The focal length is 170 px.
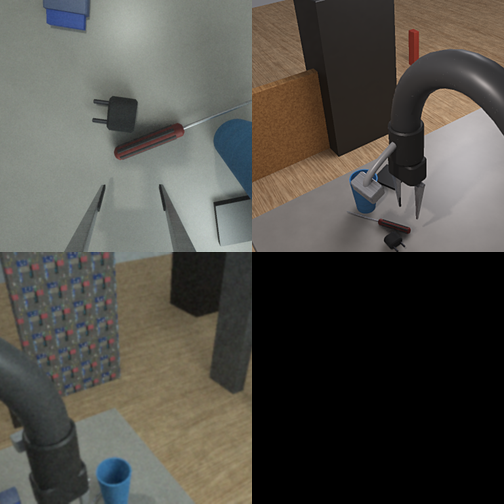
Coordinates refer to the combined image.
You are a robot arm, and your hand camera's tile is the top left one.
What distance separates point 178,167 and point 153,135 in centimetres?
5.6

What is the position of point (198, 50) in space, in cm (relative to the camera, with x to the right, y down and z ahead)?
(7.0, -7.2, 15.9)

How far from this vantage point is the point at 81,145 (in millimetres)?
196

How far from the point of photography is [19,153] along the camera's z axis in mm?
204

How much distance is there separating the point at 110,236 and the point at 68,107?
17.7cm

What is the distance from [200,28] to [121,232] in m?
0.256

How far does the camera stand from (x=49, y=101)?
0.184 m

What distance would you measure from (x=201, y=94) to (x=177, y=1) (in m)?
0.087

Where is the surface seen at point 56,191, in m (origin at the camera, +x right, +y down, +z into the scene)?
(-0.083, 0.080, 0.217)

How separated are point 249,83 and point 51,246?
1.033ft

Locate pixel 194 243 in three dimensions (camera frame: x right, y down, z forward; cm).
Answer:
(9.4, 16.3, 23.0)

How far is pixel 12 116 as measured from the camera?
191 millimetres

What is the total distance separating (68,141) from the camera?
0.196 m

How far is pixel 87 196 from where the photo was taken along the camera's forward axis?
21.6 centimetres

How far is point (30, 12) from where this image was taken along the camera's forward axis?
16.1 centimetres

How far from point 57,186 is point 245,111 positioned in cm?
22.9

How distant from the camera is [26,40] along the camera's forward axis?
16.8 cm

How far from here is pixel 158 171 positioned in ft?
0.657
